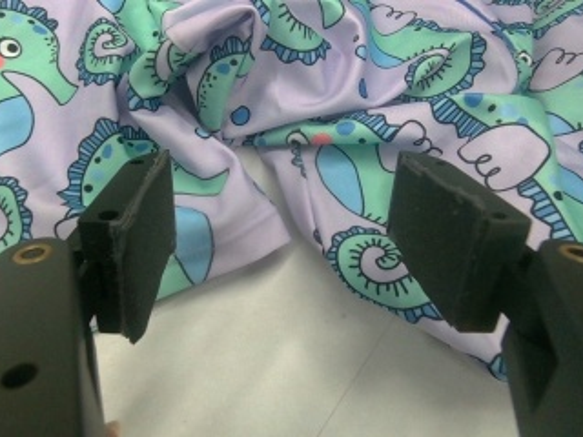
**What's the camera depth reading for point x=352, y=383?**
About 5.7 inches

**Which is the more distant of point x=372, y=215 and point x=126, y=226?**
Point x=372, y=215

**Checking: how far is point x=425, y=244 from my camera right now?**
About 4.0 inches

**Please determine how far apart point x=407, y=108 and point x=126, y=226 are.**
About 4.9 inches

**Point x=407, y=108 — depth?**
About 6.3 inches

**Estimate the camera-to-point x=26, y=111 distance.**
About 5.6 inches

